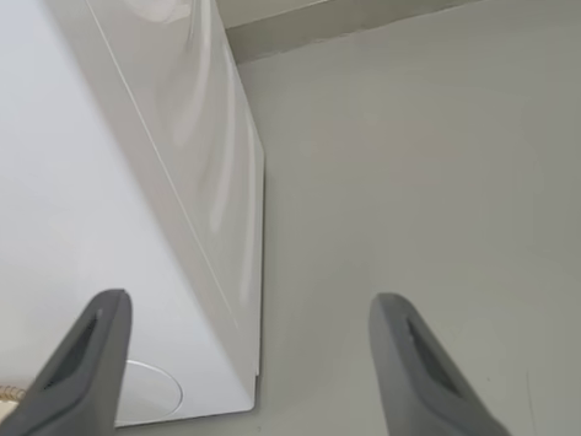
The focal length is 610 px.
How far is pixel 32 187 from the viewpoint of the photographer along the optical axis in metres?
0.365

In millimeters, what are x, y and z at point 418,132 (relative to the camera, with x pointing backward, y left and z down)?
(-811, -166, -111)

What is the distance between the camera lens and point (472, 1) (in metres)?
1.029

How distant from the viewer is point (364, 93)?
0.915m

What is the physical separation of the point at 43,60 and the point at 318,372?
0.378 meters

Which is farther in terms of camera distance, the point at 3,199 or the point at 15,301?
the point at 15,301

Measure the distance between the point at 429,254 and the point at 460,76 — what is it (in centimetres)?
35.2

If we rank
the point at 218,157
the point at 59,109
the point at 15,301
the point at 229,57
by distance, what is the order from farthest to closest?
1. the point at 229,57
2. the point at 218,157
3. the point at 15,301
4. the point at 59,109

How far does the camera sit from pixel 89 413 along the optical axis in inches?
3.12

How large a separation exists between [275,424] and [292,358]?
6.9 cm

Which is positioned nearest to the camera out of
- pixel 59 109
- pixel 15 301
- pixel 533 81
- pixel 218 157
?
pixel 59 109

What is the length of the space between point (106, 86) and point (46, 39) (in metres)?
0.049

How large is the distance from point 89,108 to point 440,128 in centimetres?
56.6

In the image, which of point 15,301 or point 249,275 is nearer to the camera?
point 15,301

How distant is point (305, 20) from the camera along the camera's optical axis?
3.389 ft

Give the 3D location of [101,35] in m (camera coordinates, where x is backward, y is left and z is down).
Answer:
(-0.349, 0.110, -0.107)

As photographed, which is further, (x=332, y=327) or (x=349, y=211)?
(x=349, y=211)

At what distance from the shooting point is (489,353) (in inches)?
21.40

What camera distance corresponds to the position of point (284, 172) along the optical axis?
2.676 ft

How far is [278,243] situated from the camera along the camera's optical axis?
0.713m

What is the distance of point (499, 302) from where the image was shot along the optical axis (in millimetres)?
582

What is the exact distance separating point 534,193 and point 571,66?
259mm

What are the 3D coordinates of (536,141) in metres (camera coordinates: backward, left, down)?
(-0.739, -0.286, -0.088)
